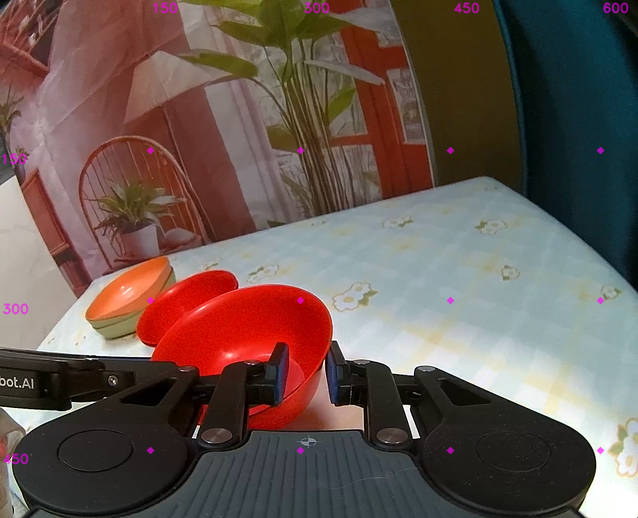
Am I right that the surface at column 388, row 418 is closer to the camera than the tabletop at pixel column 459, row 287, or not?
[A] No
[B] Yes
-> B
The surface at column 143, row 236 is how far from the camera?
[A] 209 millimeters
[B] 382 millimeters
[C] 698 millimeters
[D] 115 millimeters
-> C
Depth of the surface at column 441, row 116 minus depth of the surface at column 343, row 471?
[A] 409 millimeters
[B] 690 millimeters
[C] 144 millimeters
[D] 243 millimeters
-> A
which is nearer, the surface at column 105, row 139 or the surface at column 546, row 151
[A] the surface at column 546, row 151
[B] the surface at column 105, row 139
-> A
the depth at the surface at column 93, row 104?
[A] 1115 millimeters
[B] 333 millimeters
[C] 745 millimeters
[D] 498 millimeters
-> D
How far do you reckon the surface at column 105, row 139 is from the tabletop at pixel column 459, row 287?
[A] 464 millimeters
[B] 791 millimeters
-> B
